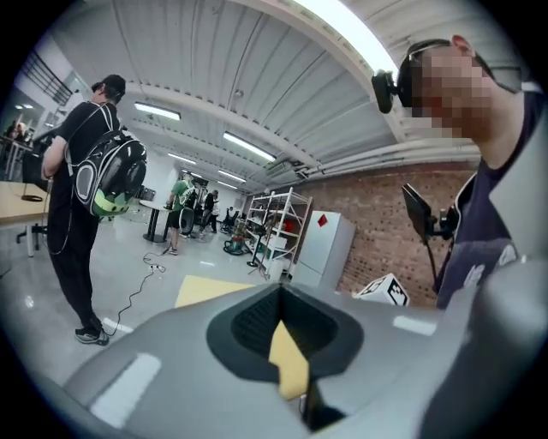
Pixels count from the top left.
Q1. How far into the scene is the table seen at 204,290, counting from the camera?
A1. about 0.52 m

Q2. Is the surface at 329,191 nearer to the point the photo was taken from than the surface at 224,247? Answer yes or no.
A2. yes

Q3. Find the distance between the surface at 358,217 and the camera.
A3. about 1.88 m

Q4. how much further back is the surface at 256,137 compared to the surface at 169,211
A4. about 0.47 m

